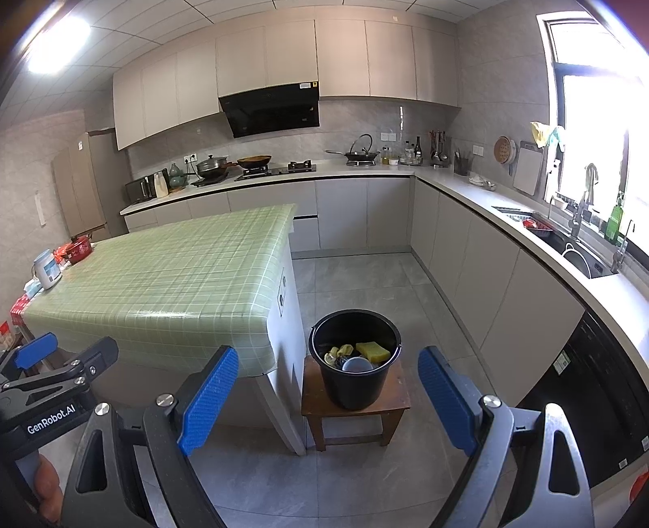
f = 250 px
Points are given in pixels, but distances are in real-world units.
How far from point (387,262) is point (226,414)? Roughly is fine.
175 centimetres.
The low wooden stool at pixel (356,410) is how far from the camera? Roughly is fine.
68 centimetres.
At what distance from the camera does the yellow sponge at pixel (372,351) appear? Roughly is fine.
68 centimetres.
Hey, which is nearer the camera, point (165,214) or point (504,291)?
Point (504,291).
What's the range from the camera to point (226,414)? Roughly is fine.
94 centimetres.
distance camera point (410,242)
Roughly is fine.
222 centimetres.
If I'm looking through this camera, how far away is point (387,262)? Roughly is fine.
217 centimetres.
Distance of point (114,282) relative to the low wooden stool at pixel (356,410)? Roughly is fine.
85 centimetres.
